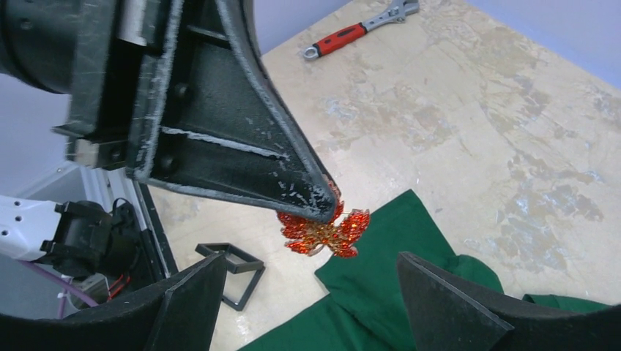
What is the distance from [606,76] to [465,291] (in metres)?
0.59

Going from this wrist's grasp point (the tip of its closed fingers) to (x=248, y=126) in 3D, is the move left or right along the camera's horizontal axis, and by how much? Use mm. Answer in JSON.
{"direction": "left", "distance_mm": 26}

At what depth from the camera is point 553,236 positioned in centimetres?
39.9

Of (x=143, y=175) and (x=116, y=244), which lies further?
(x=116, y=244)

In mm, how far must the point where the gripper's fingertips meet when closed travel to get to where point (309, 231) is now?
17

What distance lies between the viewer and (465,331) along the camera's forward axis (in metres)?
0.08

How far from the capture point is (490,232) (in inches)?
16.44

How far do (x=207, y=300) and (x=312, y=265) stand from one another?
34.4 cm

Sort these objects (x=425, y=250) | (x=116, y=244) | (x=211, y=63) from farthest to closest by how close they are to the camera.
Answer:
(x=116, y=244) → (x=425, y=250) → (x=211, y=63)

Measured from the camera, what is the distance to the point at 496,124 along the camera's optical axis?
19.13 inches

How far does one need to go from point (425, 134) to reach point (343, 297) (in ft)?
0.93

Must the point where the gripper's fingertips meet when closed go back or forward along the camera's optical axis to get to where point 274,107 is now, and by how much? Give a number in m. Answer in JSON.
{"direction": "back", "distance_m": 0.018}

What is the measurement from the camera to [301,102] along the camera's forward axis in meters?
0.59

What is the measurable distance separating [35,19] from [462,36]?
0.63 meters

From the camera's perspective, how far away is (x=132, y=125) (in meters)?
0.12

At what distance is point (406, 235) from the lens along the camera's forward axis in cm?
43.5

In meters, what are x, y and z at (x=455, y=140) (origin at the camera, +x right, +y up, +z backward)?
(0.216, 0.061, -0.489)

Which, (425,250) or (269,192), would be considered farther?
(425,250)

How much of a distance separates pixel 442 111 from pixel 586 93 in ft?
0.69

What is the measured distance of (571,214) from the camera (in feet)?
1.33

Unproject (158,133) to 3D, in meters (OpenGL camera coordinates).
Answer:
(-0.060, 0.017, -0.120)

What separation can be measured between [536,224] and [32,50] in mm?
501

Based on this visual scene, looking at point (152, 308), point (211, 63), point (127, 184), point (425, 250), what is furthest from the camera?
point (127, 184)

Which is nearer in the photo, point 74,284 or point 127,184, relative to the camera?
point 74,284

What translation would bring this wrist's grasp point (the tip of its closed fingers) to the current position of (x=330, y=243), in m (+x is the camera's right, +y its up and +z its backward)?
(0.010, 0.004, -0.016)

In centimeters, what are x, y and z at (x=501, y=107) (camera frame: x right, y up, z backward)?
(29.2, 11.3, -49.7)

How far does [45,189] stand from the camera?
632mm
